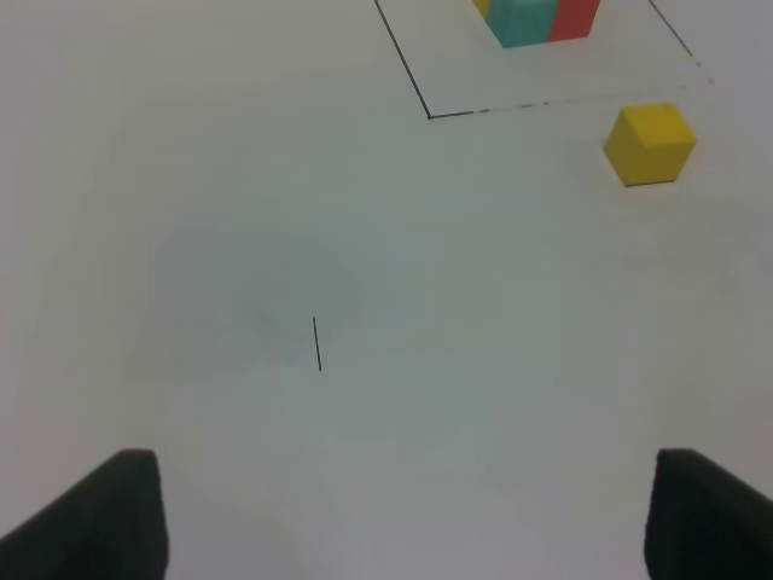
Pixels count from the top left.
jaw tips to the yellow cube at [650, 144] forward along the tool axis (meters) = 0.378
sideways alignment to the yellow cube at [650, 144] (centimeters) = right by 16.7
